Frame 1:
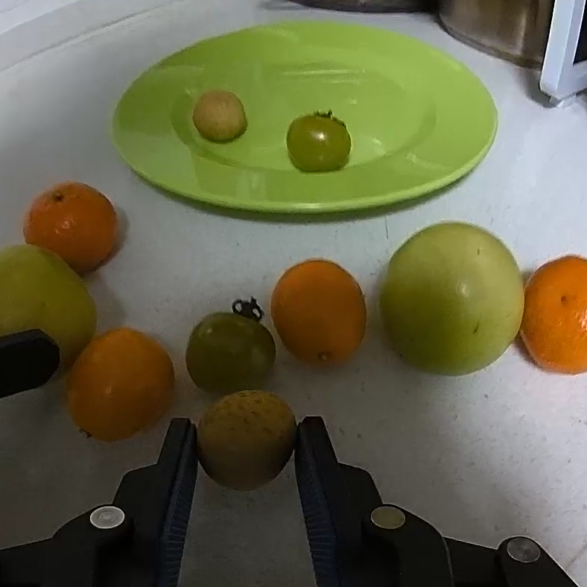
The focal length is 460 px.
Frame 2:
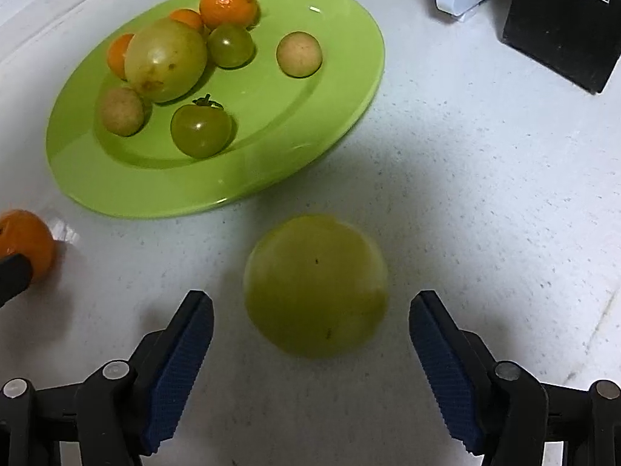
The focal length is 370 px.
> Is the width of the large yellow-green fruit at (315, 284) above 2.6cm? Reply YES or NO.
YES
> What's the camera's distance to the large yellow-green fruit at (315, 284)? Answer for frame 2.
Estimated at 10.3cm.
